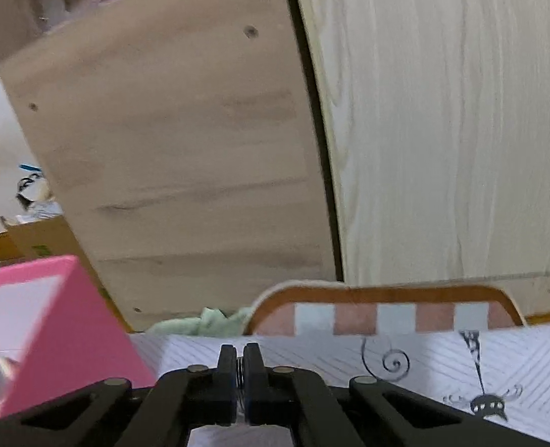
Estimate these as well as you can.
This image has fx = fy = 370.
nearer item, the spot at pixel (271, 219) vs the spot at pixel (256, 385): the spot at pixel (256, 385)
greater camera distance (the spot at pixel (85, 283), the spot at pixel (102, 33)): the spot at pixel (102, 33)
camera range to the spot at pixel (91, 434): 58 mm
lens-to-spot at pixel (56, 175) distance: 554 mm
the spot at pixel (497, 364) distance to camera: 187 mm
point-to-point distance the spot at pixel (271, 219)–the spot at pixel (102, 33): 362 mm
